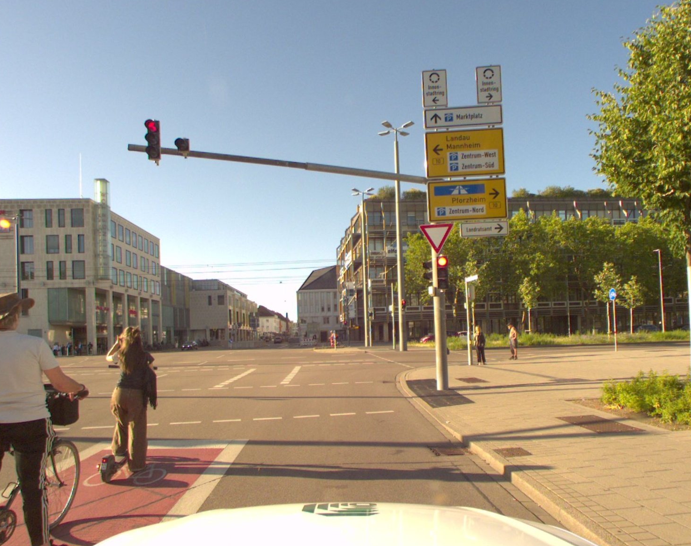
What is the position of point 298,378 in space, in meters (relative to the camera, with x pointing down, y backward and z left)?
(3.43, -14.64, 1.58)

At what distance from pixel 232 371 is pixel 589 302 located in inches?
2355

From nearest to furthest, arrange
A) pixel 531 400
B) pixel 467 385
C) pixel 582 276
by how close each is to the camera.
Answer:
pixel 531 400
pixel 467 385
pixel 582 276

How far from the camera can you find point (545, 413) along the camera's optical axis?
7.36 metres

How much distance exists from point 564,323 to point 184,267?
61934mm

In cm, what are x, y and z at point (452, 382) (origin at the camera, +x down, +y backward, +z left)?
(300, -1235, -292)

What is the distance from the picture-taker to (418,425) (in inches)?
278

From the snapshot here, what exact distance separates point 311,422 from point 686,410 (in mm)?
5438

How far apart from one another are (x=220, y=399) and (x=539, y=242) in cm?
5686

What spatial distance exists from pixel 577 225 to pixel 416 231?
61597 millimetres

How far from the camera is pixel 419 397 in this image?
32.7 feet

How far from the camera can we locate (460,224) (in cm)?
1141

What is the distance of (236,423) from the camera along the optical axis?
289 inches

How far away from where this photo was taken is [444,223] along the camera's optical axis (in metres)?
11.5

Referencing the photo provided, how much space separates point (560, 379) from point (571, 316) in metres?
66.9

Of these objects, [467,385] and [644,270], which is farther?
[644,270]

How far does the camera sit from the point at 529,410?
25.2ft

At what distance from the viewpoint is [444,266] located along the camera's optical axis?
5845 cm

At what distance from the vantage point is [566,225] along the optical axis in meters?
59.1

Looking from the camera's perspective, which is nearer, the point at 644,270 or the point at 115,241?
the point at 644,270

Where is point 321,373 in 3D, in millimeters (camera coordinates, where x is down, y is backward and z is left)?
(3624, -16268, 914)

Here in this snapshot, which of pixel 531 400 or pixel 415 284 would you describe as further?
pixel 415 284

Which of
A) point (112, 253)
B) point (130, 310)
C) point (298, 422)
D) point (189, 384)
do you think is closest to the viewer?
point (298, 422)
